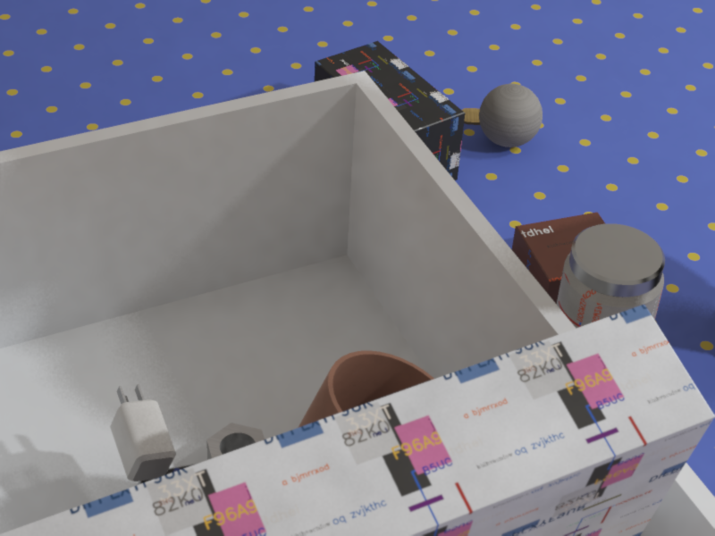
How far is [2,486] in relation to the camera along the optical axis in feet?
3.08

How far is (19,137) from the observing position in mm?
1236

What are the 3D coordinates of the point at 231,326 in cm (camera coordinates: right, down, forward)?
(-9.7, 4.5, 106.3)

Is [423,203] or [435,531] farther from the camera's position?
[423,203]

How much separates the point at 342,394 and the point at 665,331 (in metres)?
0.34

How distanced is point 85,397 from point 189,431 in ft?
0.27

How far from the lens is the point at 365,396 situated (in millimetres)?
860

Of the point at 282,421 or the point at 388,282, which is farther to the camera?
the point at 388,282

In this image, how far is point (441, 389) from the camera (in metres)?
0.59

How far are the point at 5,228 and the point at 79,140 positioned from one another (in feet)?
0.27

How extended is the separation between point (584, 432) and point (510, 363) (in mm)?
43

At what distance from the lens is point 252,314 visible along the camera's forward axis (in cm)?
107.4

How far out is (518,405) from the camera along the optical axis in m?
0.59

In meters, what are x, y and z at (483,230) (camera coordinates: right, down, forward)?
(0.081, -0.024, 0.901)

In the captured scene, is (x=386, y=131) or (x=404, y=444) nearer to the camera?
(x=404, y=444)

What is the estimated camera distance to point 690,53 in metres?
1.39

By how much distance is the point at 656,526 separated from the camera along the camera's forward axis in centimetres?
78.2
